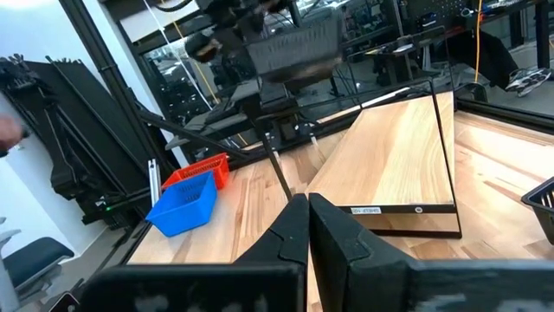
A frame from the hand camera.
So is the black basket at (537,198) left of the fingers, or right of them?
Right
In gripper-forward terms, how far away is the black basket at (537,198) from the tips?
11.1 cm
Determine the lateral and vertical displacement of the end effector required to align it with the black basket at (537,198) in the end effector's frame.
Right: 20.3 cm, down: 6.0 cm
